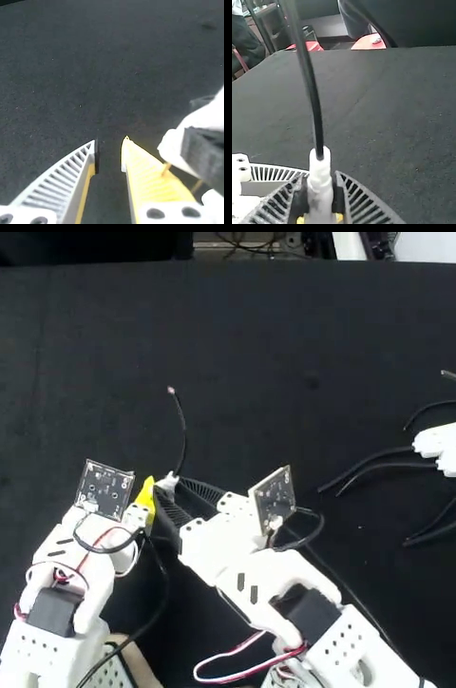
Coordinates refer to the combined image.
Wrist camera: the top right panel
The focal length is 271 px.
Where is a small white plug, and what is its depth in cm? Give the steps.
Position in the image: (318, 206)
Edges: (307, 192), (333, 190)
Span in pixels = sqrt((333 - 307)^2 + (192 - 190)^2) = 26 px
True span: about 1.2 cm
Distance from the camera = focal length * true span / span in pixels = 271 * 1.2 / 26 = 12.5 cm
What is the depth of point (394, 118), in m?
0.340
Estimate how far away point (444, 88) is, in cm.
34.9
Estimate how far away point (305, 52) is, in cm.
9.4
